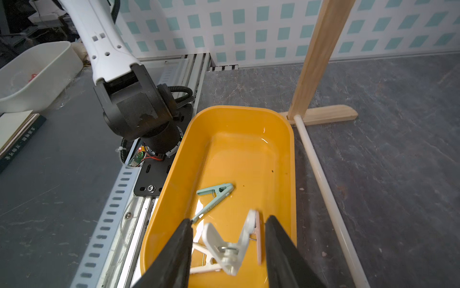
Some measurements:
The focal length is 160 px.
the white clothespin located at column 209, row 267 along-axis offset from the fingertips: 5.5 centimetres
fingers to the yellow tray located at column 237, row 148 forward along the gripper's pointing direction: 20.2 centimetres
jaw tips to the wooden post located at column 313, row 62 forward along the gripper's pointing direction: 17.6 centimetres
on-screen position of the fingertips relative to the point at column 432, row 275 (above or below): above
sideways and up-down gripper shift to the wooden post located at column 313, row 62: right: 11.6 centimetres / up: 7.8 centimetres
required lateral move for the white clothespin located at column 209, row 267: left
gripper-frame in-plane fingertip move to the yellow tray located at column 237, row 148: right: 1.8 centimetres / down: 6.1 centimetres
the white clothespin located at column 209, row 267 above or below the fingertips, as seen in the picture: below
